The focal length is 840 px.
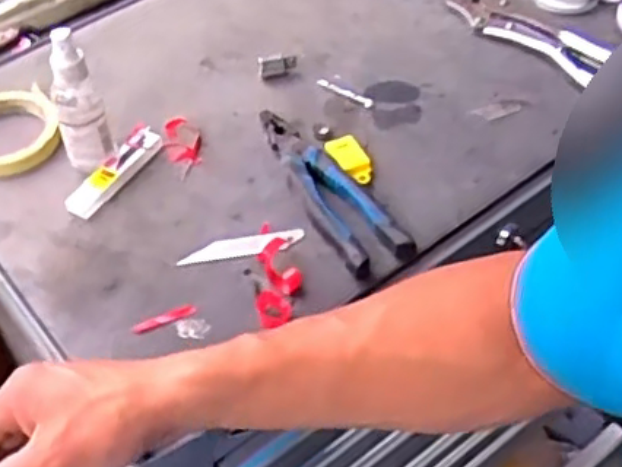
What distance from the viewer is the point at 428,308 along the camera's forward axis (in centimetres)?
46.7

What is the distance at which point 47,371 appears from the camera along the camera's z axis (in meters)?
0.453

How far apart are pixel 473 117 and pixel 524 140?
0.159 ft

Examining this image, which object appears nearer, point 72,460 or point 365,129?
point 72,460

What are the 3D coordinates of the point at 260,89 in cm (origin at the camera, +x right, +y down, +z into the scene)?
(-4.7, -13.5, 78.2)

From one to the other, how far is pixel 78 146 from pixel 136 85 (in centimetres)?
10.2

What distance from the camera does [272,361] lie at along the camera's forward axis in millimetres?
452

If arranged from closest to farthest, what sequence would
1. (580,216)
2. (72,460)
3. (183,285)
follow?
1. (72,460)
2. (183,285)
3. (580,216)

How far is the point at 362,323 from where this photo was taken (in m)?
0.474

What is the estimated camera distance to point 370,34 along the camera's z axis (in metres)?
0.825

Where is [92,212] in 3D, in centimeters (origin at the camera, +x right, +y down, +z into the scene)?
(-17.9, -1.7, 67.3)

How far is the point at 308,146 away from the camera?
2.327ft

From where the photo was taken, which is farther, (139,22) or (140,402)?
(139,22)

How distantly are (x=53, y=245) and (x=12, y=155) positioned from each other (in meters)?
0.112

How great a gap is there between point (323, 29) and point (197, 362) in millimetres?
478

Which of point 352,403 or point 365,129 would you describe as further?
point 365,129

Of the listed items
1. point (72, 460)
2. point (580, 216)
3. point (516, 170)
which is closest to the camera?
point (72, 460)

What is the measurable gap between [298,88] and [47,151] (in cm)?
23.8

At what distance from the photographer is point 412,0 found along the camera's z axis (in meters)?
0.880

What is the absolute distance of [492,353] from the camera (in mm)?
463

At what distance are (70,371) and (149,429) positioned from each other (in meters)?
0.055

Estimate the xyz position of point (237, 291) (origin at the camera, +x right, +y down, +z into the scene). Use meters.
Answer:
(-0.055, 0.043, 0.623)

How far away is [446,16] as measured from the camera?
84.2 cm
